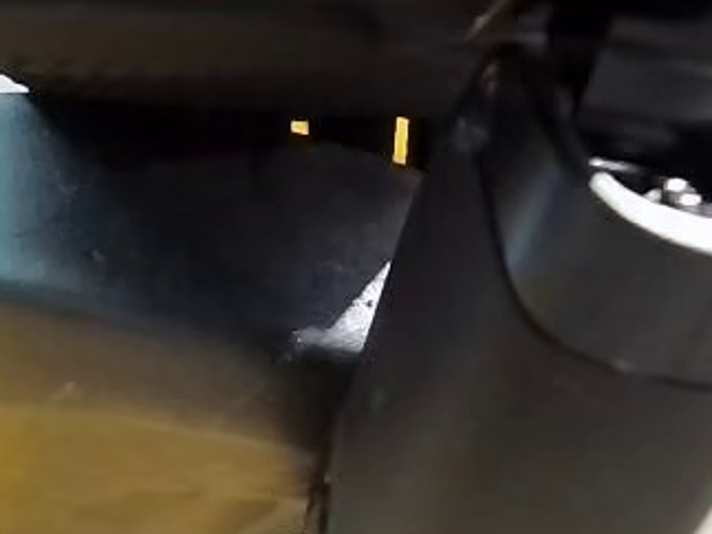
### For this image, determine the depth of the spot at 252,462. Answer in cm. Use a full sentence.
Relative to the camera, the spot at 252,462 sits at a depth of 9.8 cm.

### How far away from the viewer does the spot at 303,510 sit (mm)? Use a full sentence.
From the viewpoint of this photo, the spot at 303,510 is 107 mm away.

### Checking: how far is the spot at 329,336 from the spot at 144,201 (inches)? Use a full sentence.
The Euclidean distance from the spot at 329,336 to the spot at 144,201 measures 1.3 in.

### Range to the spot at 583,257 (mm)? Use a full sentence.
The distance from the camera to the spot at 583,257 is 64 mm.

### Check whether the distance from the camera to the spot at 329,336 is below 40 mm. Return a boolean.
False

